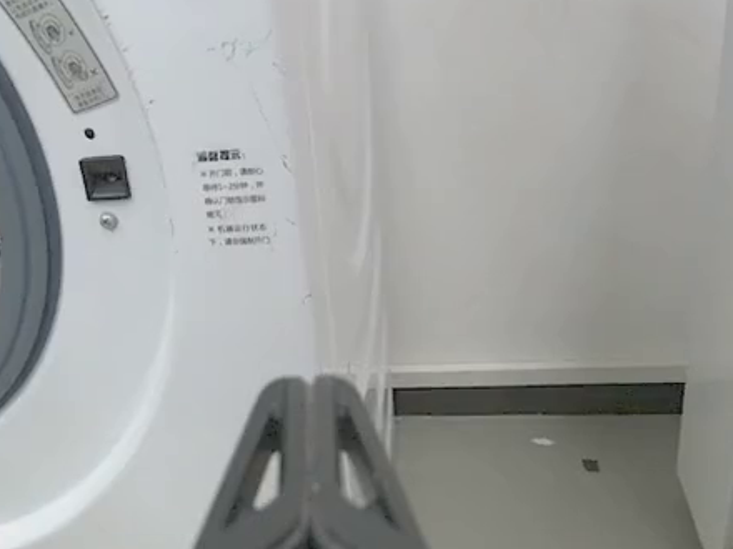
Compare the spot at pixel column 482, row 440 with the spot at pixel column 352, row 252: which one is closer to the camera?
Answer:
the spot at pixel column 352, row 252
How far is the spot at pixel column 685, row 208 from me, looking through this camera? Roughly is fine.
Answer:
about 0.90 meters
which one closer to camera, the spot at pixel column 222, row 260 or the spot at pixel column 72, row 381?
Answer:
the spot at pixel column 222, row 260
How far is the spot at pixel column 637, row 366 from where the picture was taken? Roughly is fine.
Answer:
about 0.97 meters
